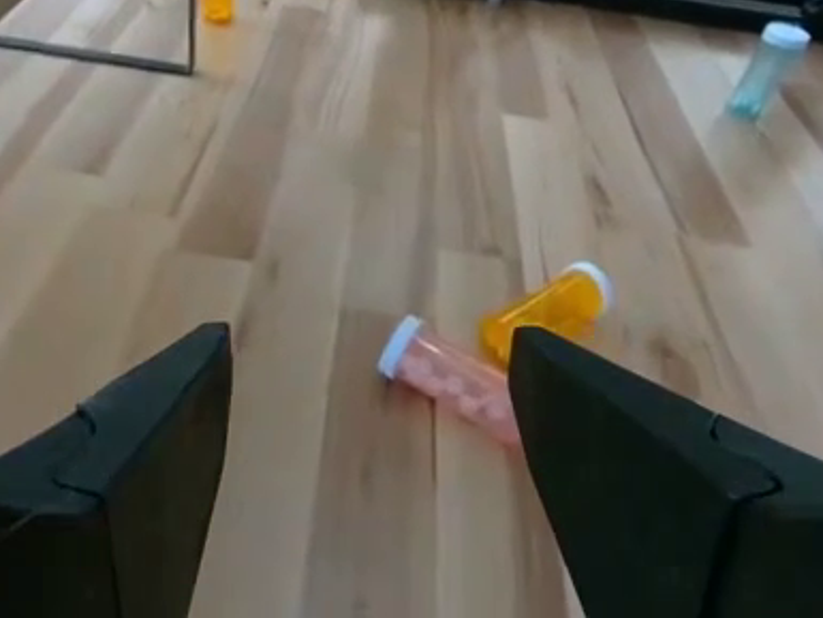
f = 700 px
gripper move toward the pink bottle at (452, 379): 0.042 m right; 0.093 m down; 0.146 m forward
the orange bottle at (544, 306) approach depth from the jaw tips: 0.189 m
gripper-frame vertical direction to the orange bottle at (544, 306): down
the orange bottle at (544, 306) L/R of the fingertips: right
